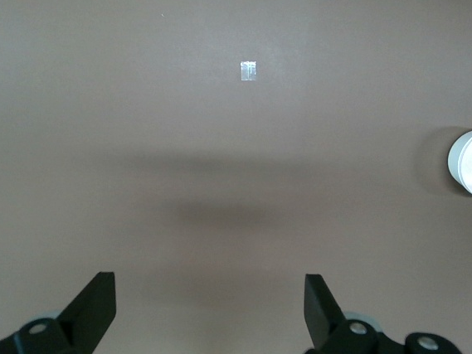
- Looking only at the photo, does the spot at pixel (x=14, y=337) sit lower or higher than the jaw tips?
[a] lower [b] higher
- [a]
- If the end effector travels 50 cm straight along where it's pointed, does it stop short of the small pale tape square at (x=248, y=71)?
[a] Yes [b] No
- [b]
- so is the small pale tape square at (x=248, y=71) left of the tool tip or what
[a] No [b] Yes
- [a]
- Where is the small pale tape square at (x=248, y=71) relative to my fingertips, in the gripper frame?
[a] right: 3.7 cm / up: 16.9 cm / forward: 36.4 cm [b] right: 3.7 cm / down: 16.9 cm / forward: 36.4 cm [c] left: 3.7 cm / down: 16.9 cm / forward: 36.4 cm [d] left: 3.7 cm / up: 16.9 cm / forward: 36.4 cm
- [a]
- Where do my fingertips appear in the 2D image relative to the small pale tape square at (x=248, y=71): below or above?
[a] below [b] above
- [a]
